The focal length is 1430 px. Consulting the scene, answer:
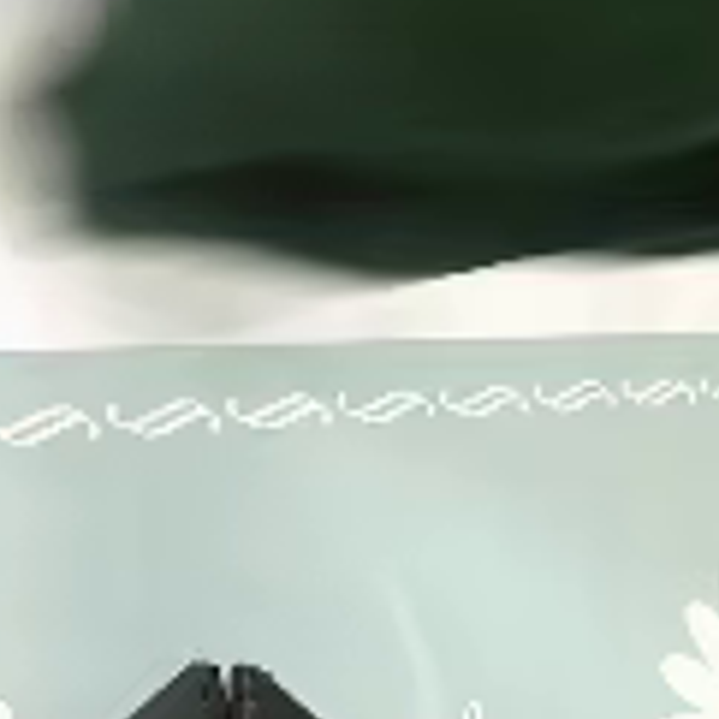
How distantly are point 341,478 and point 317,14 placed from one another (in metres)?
0.12

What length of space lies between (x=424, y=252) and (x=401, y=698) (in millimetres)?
125

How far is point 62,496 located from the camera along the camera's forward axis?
1.132ft

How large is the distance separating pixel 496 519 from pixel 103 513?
0.12 m

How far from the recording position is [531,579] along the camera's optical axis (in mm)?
419

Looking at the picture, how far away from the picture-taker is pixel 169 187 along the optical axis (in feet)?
1.21

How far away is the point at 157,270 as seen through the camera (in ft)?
1.19

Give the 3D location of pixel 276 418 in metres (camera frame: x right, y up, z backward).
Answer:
(-0.022, -0.016, -0.379)

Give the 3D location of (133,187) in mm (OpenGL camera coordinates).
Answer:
(-57, 43, -362)

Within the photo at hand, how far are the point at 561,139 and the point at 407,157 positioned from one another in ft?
0.18

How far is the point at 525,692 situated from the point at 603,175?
15.7 centimetres

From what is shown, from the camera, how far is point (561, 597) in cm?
42.4

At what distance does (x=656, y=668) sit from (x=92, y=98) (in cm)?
23.9

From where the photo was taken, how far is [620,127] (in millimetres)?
447

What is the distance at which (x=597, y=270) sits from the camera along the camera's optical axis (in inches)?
17.40

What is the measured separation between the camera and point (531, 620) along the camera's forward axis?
0.42 m

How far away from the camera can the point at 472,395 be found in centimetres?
41.4

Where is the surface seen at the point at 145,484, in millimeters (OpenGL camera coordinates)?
(-54, -31, -357)
